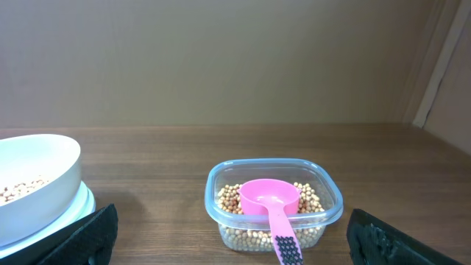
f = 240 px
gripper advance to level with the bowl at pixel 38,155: 22.5 centimetres.
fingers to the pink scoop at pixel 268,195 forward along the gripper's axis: 18.8 centimetres.
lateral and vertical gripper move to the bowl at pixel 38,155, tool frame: 28.5 centimetres left, then 10.3 centimetres down.
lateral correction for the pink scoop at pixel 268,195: Right.
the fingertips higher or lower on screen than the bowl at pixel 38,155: Lower.
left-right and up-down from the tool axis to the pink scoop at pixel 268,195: 4.8 centimetres right, then 14.2 centimetres down.
